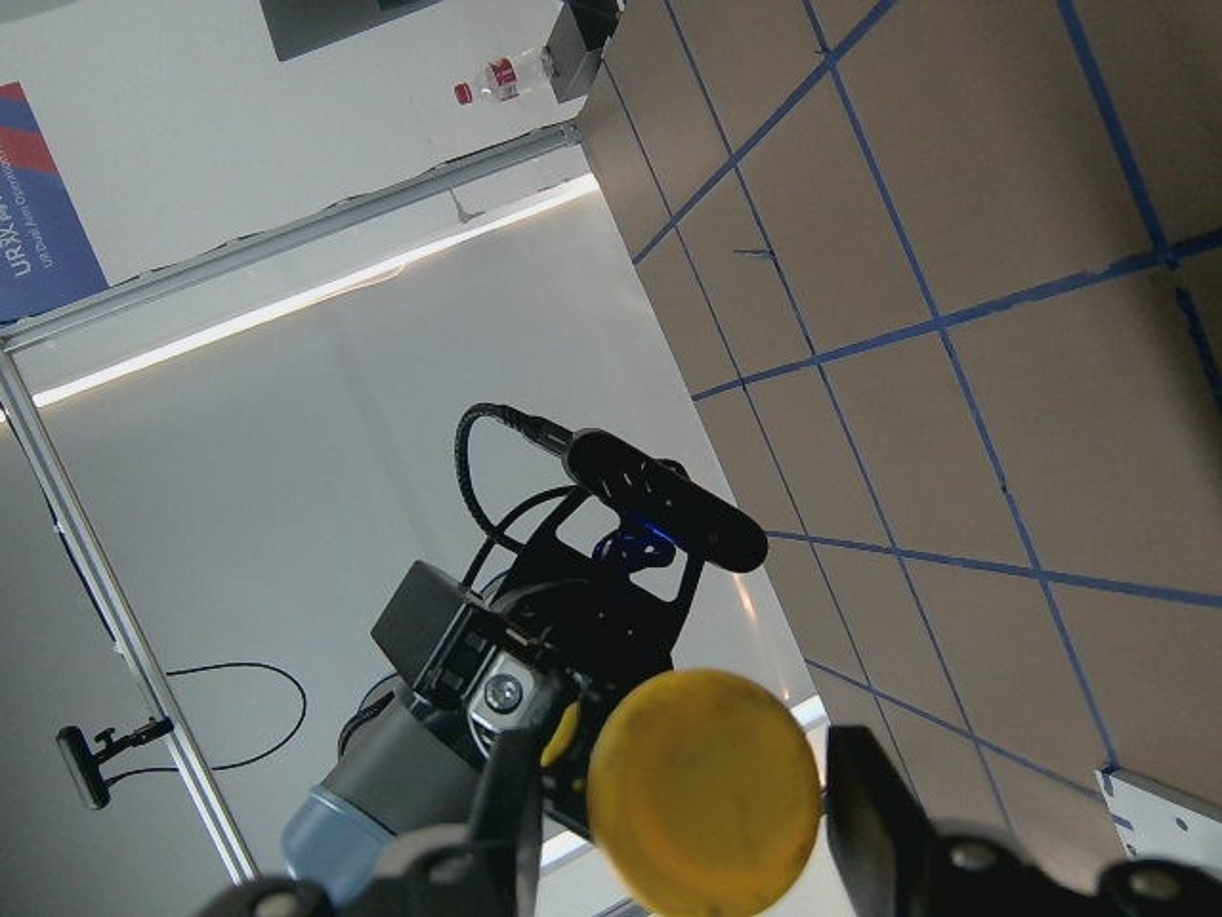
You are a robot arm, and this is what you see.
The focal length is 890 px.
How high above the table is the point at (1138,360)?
0 millimeters
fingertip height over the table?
430 millimeters
